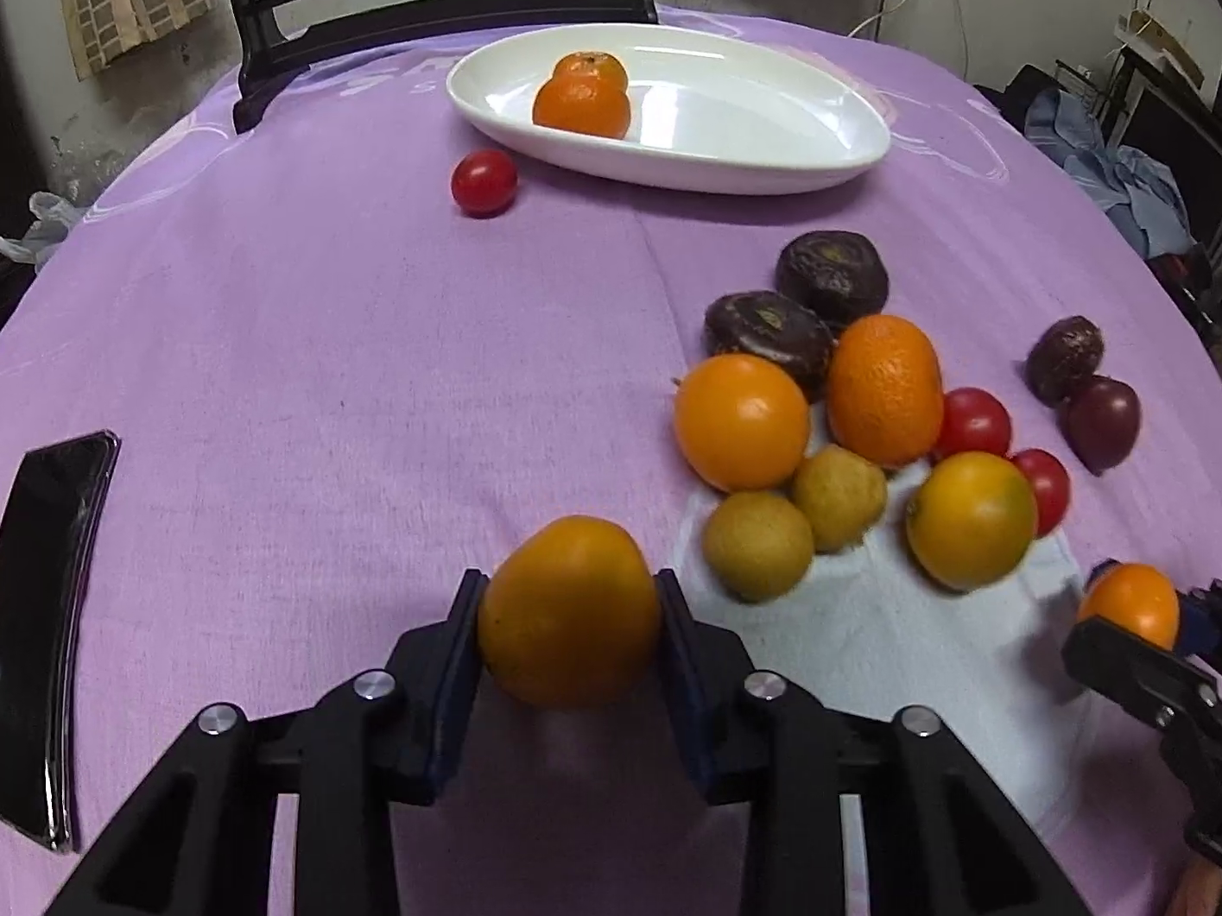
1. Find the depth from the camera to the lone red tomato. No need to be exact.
200 millimeters
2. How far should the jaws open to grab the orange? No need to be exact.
35 millimeters
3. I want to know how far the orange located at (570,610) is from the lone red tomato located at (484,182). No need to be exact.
182 millimeters
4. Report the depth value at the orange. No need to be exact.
92 millimeters
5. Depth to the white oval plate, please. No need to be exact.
253 millimeters
